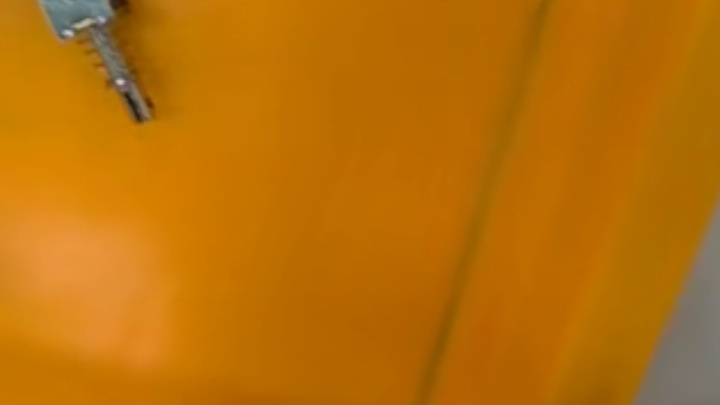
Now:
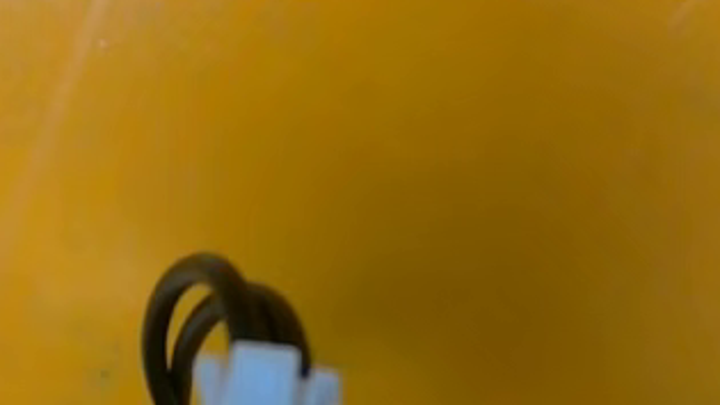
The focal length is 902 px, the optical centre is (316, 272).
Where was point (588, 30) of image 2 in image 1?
out of view
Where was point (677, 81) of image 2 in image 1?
out of view
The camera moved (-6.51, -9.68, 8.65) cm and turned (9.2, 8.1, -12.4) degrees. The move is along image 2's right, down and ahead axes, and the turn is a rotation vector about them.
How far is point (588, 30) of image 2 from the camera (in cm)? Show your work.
In image 1: out of view, so can't triangulate
Depth ≈ 8.7 cm
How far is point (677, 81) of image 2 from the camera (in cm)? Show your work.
In image 1: out of view, so can't triangulate
Depth ≈ 8.8 cm
